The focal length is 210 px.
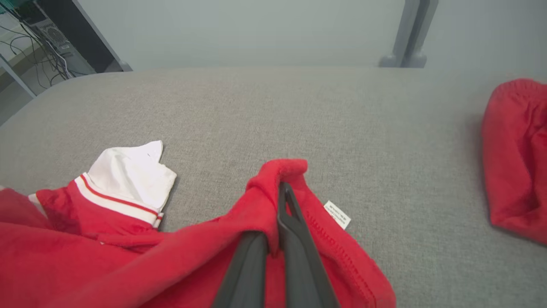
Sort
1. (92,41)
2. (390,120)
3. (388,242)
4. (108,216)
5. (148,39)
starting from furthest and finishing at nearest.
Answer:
(92,41), (148,39), (390,120), (108,216), (388,242)

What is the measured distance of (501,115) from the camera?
18.2 cm

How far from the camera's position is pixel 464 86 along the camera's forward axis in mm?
269

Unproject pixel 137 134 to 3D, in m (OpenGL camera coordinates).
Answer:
(-0.192, 0.051, -0.295)

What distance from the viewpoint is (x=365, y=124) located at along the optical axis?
0.810 feet

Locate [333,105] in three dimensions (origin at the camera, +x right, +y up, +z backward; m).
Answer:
(0.078, 0.085, -0.274)

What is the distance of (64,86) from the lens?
0.46 metres

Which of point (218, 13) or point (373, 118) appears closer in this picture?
point (373, 118)

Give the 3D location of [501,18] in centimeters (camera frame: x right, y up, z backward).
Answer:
(49.4, 33.0, -41.9)

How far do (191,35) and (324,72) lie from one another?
20.74 inches

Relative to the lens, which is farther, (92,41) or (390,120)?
(92,41)

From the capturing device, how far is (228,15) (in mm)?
566

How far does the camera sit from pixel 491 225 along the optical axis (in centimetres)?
16.8

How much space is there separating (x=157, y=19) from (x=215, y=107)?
552mm

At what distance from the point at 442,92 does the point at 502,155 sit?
130 millimetres

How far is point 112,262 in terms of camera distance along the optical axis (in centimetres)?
15.2

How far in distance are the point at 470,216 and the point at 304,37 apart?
0.56m

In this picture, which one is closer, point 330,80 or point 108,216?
point 108,216

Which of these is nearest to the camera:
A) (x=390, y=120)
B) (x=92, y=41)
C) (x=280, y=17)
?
(x=390, y=120)

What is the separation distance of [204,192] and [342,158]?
15.0 centimetres

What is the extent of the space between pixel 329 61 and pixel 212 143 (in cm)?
49.6

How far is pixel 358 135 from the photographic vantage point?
23.8 cm

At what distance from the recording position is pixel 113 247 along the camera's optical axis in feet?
0.56
